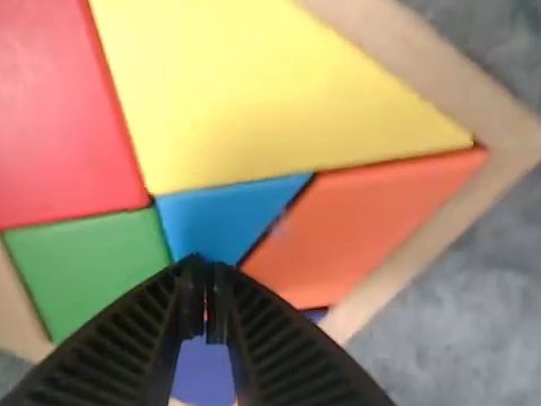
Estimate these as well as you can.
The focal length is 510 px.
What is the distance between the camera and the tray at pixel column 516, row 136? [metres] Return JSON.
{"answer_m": 0.118}
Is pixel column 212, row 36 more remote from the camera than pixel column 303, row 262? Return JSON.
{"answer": false}
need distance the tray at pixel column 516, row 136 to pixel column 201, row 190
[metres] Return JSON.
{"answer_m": 0.072}
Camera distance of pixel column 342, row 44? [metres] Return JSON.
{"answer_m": 0.104}
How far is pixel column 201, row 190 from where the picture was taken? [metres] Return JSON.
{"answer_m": 0.120}
